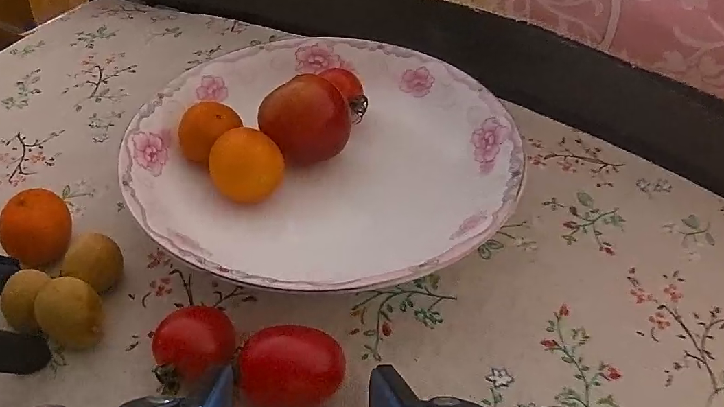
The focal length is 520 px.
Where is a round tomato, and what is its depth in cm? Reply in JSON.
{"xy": [193, 339], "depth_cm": 16.7}
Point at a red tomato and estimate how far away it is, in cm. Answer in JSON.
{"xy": [289, 367], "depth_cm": 13.9}
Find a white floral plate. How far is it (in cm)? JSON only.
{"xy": [426, 178], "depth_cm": 23.4}
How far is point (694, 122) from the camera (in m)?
0.22
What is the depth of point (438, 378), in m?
0.18
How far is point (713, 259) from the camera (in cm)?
19.7
